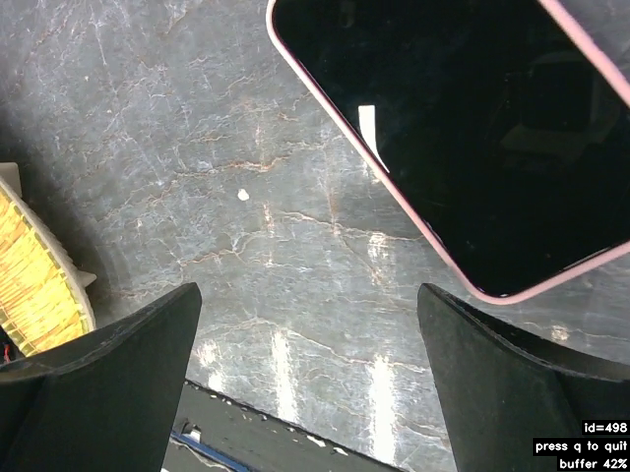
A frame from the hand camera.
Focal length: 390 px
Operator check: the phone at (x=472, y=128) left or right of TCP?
Right

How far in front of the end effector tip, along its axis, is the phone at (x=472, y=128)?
Roughly 3.1 centimetres

